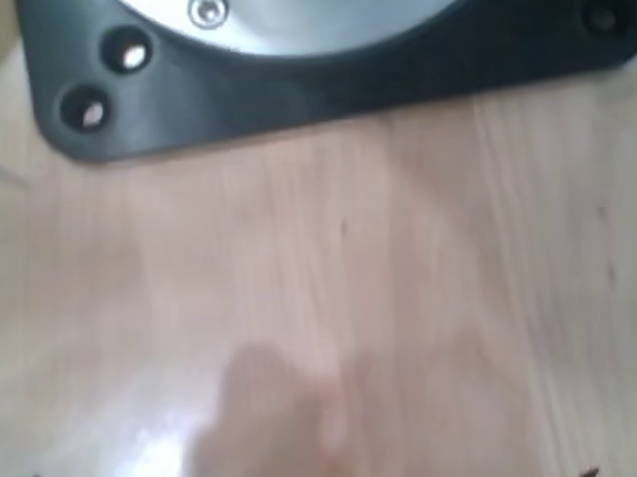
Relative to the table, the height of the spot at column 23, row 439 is 0 mm.
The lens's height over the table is 219 mm.
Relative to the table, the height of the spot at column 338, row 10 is 16 mm.
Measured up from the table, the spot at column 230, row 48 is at 16 mm.
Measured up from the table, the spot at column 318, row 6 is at 17 mm.
